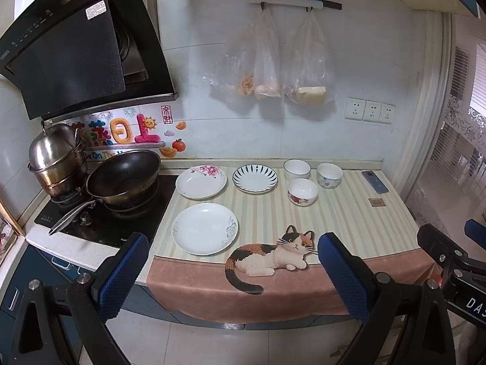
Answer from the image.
Q1. how wide would u say the white bowl at pixel (x=302, y=191) is
Give it in m.
A1. 0.107

Q2. What distance separates the white bowl at pixel (x=302, y=191) from the camera? Give it in m.
A2. 0.694

Q3. Report the point-to-point distance between the small card at pixel (x=375, y=202) and the white bowl at pixel (x=302, y=191). Give it in m.
A3. 0.311

